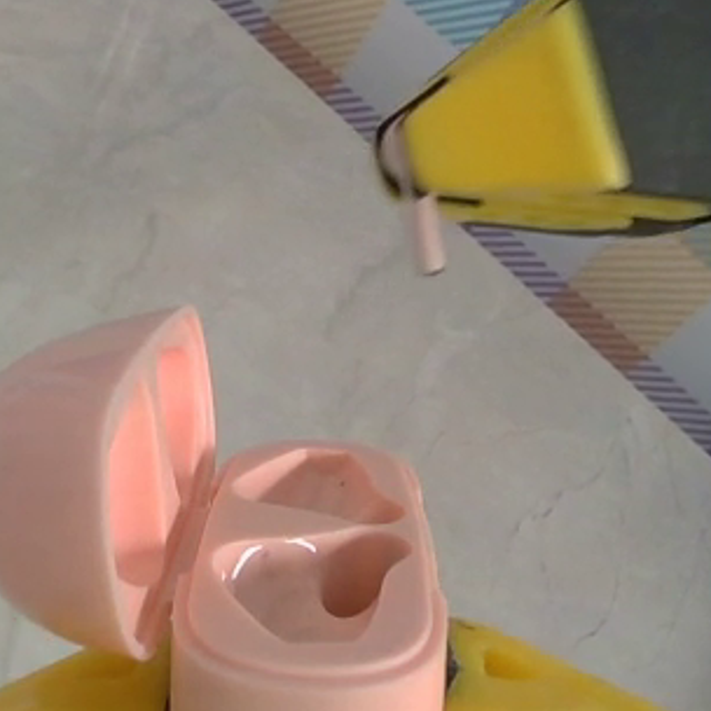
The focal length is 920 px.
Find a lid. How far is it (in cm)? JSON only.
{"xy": [90, 440], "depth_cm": 6.9}
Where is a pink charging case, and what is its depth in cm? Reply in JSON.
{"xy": [281, 569], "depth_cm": 7.6}
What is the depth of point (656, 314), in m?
0.73
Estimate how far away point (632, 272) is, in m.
0.73
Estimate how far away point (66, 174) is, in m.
0.54
